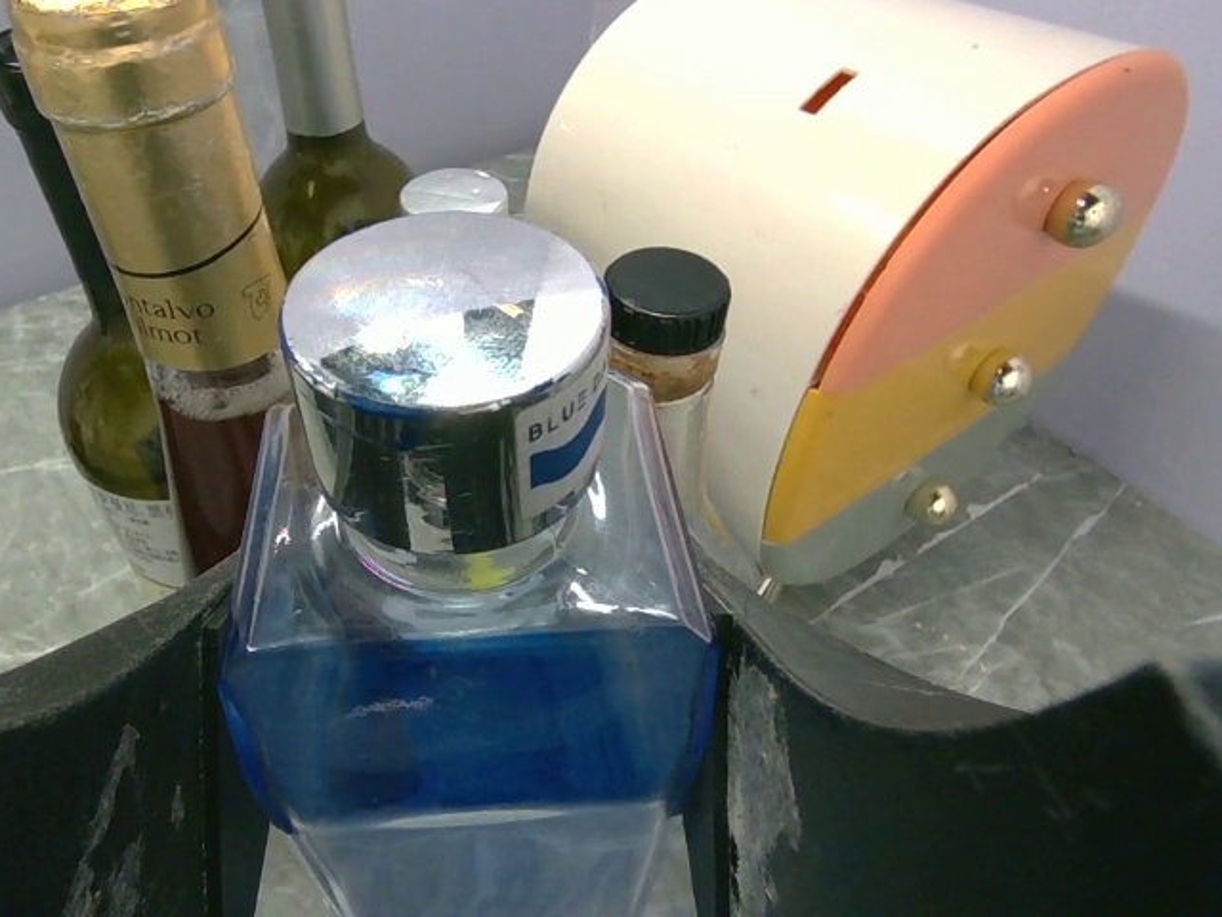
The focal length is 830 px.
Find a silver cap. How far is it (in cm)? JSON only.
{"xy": [449, 306], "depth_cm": 8.5}
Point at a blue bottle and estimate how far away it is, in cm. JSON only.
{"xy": [470, 660], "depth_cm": 9.6}
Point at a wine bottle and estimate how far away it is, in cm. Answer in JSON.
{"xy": [128, 62], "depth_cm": 11.3}
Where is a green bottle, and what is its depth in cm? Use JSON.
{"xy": [337, 176], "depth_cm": 30.6}
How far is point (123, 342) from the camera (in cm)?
23.4
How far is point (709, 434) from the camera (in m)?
0.315
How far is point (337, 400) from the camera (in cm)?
7.7
